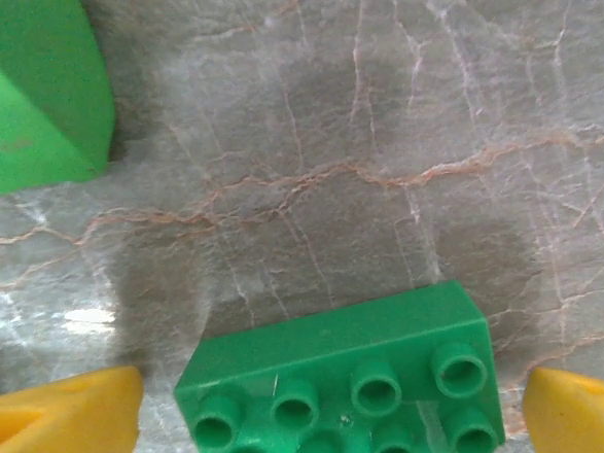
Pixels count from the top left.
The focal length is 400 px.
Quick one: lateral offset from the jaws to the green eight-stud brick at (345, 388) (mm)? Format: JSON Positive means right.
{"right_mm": 2}

